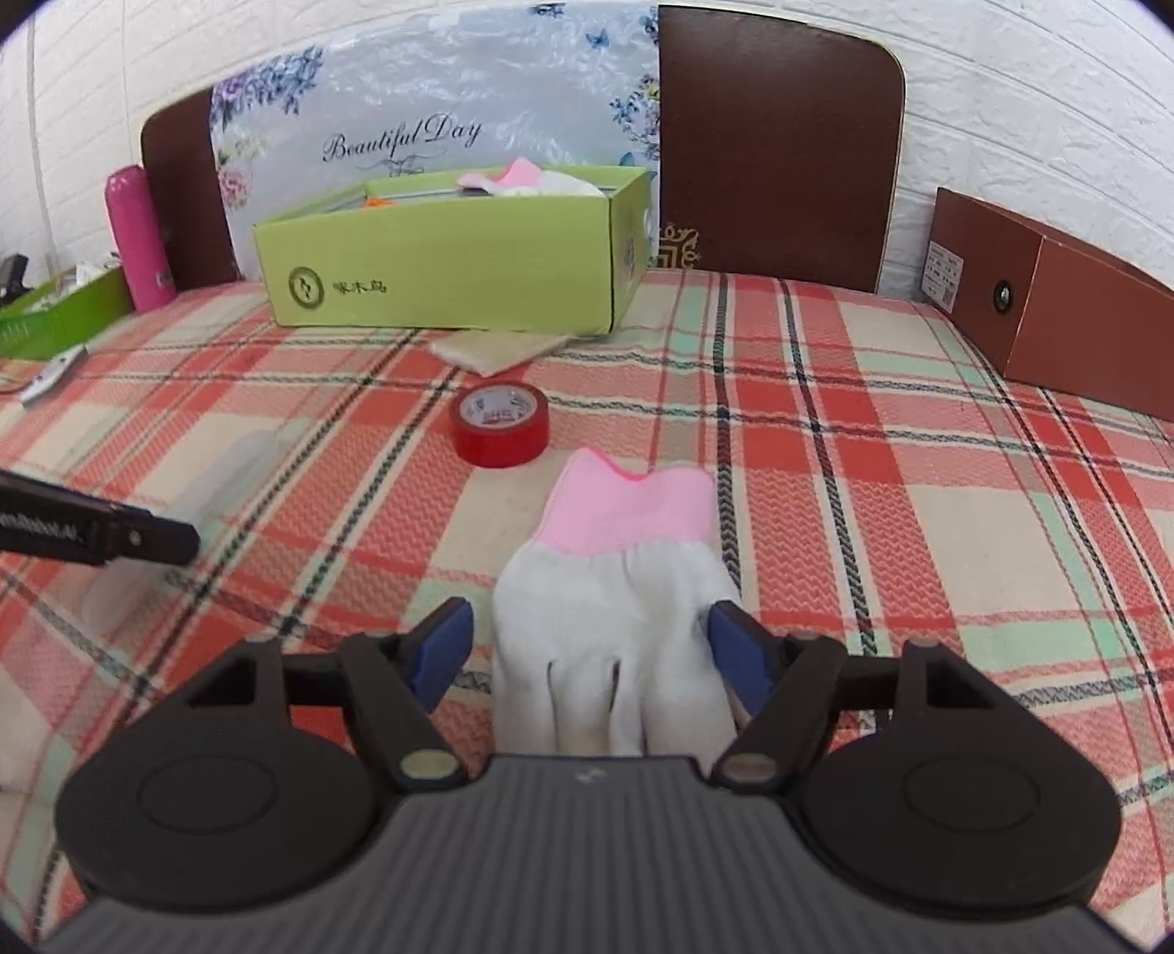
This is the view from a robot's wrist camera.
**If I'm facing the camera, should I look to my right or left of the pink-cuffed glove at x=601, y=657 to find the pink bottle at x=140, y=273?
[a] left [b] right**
b

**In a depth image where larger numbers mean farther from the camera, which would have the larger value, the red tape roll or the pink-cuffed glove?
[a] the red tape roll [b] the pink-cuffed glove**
a

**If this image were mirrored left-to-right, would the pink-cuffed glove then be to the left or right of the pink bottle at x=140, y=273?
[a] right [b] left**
b

